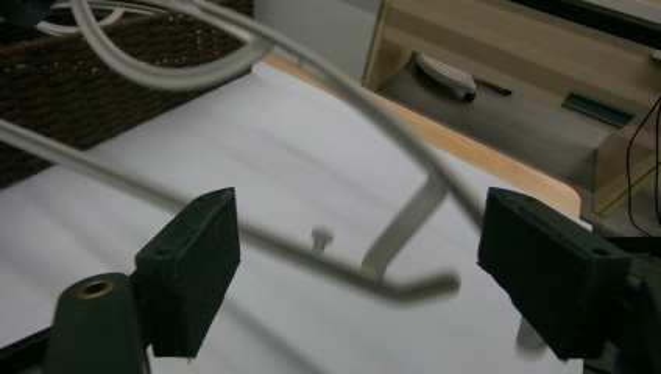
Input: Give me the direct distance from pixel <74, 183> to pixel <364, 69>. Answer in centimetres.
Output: 141.5
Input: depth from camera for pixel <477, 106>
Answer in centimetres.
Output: 180.7
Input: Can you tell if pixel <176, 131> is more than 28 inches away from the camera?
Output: No
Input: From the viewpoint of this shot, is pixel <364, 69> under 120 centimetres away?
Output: No
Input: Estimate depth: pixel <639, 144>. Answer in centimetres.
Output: 116.8
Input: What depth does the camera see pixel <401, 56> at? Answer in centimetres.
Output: 184.4
